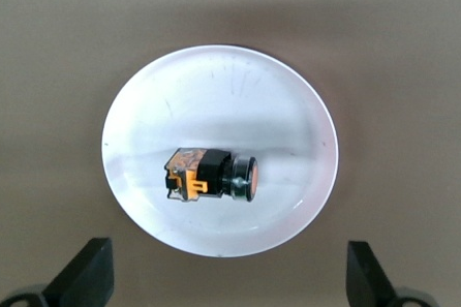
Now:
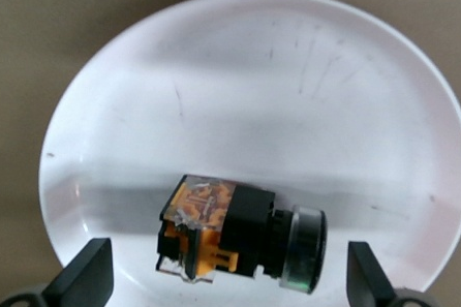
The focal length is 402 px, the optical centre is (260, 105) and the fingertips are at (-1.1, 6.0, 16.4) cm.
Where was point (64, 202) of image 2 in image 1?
[117, 171]
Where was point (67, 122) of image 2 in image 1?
[112, 128]
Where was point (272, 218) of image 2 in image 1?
[223, 163]
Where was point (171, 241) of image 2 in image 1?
[172, 181]
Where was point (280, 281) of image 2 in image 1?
[232, 196]
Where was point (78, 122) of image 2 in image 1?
[117, 127]
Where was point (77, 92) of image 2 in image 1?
[114, 112]
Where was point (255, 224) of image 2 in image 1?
[213, 166]
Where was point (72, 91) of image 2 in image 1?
[112, 111]
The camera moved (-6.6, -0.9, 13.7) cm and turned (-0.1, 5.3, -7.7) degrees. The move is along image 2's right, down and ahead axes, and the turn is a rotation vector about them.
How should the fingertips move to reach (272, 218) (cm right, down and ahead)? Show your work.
Match in image 1: (223, 163)
Lens distortion: small
With the camera's turn undone = (223, 163) rotated by (0.1, -5.3, 7.7) degrees = (178, 155)
Parallax in x = 178 - 272 = -94 px
Pixels from centre = 178 - 260 = -82 px
Depth = (focal length * move right - pixels from centre * move ahead) / parallax = (402 * (-6.6) - (-82) * 13.7) / (-94) = (-2653.2 - (-1123.4)) / (-94) = -1529.8 / (-94) = 16.3 cm
Right of the camera = (x - centre x) * depth / focal length = (272 - 260) * 16.3 / 402 = 0.5 cm
Down from the camera = (y - centre y) * depth / focal length = (218 - 105) * 16.3 / 402 = 4.6 cm
From the fingertips = (right, down, depth) - fingertips = (0.5, 4.6, 16.3) - (-1.1, 6.0, 16.4) = (1.6, -1.4, -0.1) cm
If I closed now, would that point be between the fingertips? maybe
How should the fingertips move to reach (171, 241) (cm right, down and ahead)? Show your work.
Match in image 1: (172, 181)
Lens distortion: small
With the camera's turn undone = (172, 181) rotated by (0.1, -5.3, 7.7) degrees = (123, 167)
Parallax in y = 167 - 241 = -74 px
Pixels from centre = 167 - 105 = 62 px
Depth = (focal length * move down - pixels from centre * move ahead) / parallax = (402 * (-0.9) - 62 * 13.7) / (-74) = (-361.8 - 849.4) / (-74) = -1211.2 / (-74) = 16.4 cm
Right of the camera = (x - centre x) * depth / focal length = (171 - 260) * 16.4 / 402 = -3.6 cm
Down from the camera = (y - centre y) * depth / focal length = (241 - 105) * 16.4 / 402 = 5.5 cm
From the fingertips = (right, down, depth) - fingertips = (-3.6, 5.5, 16.4) - (-1.1, 6.0, 16.4) = (-2.5, -0.5, 0.0) cm
If I closed now, would that point be between the fingertips? maybe
